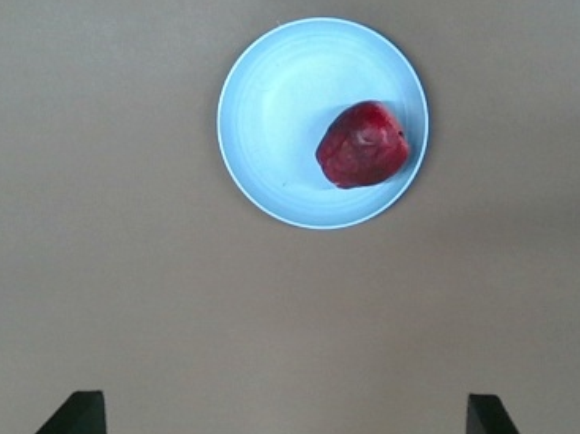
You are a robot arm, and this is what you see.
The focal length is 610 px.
What does the small roundish dark red apple @ (362, 149) measure across?

About 7.8 cm.

Please work out how wide the blue plate @ (313, 67) is.

About 19.7 cm.

the depth at the blue plate @ (313, 67)?

About 57.9 cm.

